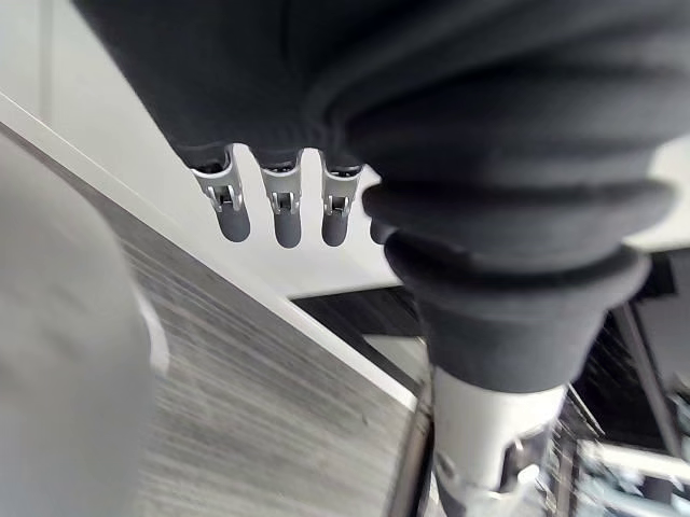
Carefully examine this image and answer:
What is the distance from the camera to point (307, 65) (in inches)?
2.42

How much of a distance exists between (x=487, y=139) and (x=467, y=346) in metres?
0.05

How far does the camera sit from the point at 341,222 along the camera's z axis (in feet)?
0.66

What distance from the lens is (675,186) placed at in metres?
0.07

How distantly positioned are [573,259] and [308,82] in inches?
2.42

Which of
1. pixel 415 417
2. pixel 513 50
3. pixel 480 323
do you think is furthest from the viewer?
pixel 415 417

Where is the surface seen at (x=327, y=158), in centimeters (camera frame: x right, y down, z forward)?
(-1.1, -4.4, 13.0)

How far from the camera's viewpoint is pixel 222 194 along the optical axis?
163 mm

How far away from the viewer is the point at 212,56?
6.6 cm

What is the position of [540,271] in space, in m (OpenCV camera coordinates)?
(0.038, 0.001, 0.066)

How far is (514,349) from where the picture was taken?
2.87 inches

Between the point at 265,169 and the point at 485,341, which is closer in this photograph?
the point at 485,341

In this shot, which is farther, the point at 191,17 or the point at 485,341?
the point at 485,341

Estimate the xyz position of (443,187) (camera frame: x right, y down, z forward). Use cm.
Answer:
(1.8, -1.6, 6.5)

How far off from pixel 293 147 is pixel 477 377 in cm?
7.4

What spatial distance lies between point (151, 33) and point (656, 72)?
90mm

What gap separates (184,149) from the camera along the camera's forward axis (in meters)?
0.11

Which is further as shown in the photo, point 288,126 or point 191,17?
point 288,126

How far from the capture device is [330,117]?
7.0 centimetres

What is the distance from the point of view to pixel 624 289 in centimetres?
6.3

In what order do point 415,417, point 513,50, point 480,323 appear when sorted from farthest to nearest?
point 415,417
point 480,323
point 513,50

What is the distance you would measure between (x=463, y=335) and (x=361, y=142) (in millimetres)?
51

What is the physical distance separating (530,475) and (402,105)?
91mm
